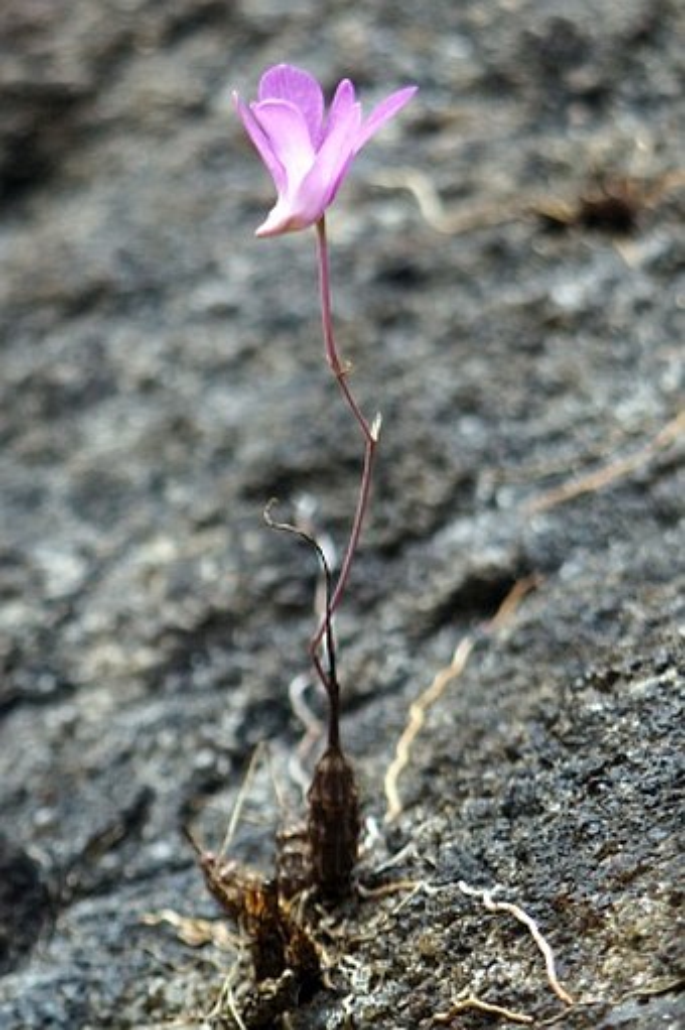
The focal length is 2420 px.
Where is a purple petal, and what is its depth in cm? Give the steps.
Location: (260, 144)
Opposite edges: (234, 93), (283, 188)
Size in the image = √((283 - 234)² + (188 - 93)²) = 107 px
Real size ≈ 1.6 cm
Depth = focal length · real size / size in the image = 2420 · 1.6 / 107 = 36.2 cm
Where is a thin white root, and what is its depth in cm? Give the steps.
Location: (440, 692)
Opposite edges: (385, 821), (532, 575)
Size in the image = √((532 - 385)² + (821 - 575)²) = 287 px
Real size ≈ 5.4 cm
Depth = focal length · real size / size in the image = 2420 · 5.4 / 287 = 45.5 cm
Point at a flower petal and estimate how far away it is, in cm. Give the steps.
Location: (331, 162)
Opposite edges: (309, 218), (353, 91)
Size in the image = √((353 - 309)² + (218 - 91)²) = 134 px
Real size ≈ 2.0 cm
Depth = focal length · real size / size in the image = 2420 · 2.0 / 134 = 36.1 cm
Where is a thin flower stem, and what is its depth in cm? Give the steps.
Location: (363, 428)
Opposite edges: (319, 670), (323, 218)
Size in the image = √((323 - 319)² + (670 - 218)²) = 452 px
Real size ≈ 7.4 cm
Depth = focal length · real size / size in the image = 2420 · 7.4 / 452 = 39.6 cm
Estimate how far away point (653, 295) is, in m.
0.534
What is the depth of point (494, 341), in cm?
53.6
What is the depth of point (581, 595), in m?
0.451
